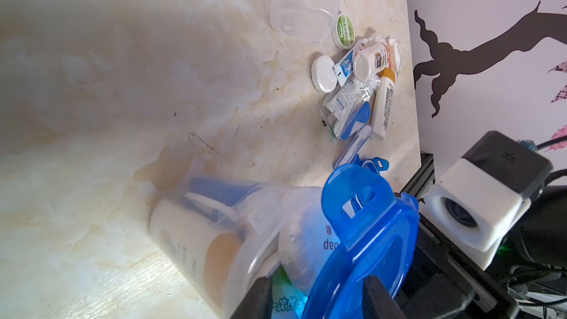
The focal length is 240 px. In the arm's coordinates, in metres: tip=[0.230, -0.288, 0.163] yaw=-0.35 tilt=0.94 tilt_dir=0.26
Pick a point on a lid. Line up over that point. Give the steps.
Lid: pixel (324, 78)
Going straight down, the gripper lands at: (300, 285)
Error right in the picture ≈ 0.176 m
Error up in the picture ≈ 0.146 m
Picture right, in the arm's axes = (cos(yaw), sin(yaw)) = (cos(-0.35), sin(-0.35)) = (0.939, -0.343)
Picture up, in the arm's axes = (-sin(yaw), cos(yaw)) = (0.343, 0.939)
Move = error right × picture right + error up × picture up = 0.176 × (0.939, -0.343) + 0.146 × (0.343, 0.939) = (0.215, 0.077) m
New position = tip + move = (0.230, -0.288) + (0.215, 0.077) = (0.445, -0.211) m
Distance to move = √(0.215² + 0.077²) = 0.228 m
Lined up already (within 0.02 m)? 0.228 ≥ 0.02, so no
